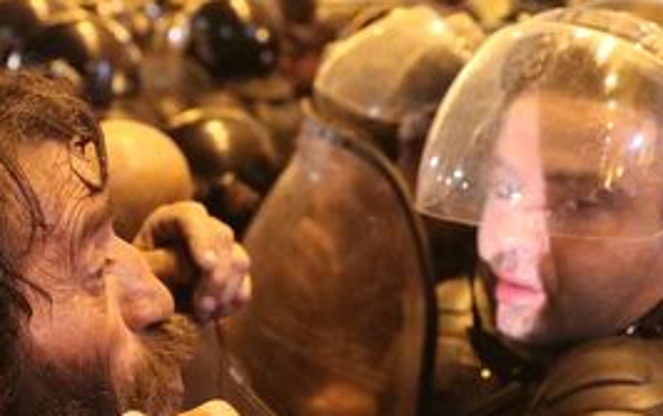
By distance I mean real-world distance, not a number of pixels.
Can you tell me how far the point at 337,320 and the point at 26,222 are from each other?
1432 mm

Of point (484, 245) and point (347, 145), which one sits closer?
point (484, 245)

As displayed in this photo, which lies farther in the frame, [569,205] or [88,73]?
[88,73]

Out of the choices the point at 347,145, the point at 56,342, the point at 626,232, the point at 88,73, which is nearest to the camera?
the point at 56,342

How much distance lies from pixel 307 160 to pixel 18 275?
1.66 metres

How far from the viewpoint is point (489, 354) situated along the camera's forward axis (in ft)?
8.34

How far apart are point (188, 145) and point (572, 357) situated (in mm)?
1893

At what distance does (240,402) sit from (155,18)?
658cm

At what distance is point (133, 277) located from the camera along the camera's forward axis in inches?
62.3

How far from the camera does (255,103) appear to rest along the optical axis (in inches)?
210

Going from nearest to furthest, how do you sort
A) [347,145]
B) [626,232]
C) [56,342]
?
[56,342]
[626,232]
[347,145]

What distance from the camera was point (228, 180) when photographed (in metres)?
3.59

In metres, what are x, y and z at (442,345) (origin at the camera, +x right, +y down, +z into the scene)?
(0.21, 0.26, 2.75)

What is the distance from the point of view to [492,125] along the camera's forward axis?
2.31 meters

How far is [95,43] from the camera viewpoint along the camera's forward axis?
4450mm

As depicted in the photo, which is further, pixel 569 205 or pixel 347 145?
pixel 347 145

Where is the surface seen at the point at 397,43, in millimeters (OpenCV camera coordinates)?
(148, -369, 3306)

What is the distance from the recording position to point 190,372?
83.4 inches

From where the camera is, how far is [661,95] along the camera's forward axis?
222 cm

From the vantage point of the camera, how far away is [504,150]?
7.40ft

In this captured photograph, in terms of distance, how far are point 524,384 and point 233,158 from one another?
1603 mm

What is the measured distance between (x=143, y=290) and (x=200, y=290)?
2.06 feet

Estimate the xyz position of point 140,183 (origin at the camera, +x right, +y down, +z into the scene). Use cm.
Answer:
(-36, -5, 272)
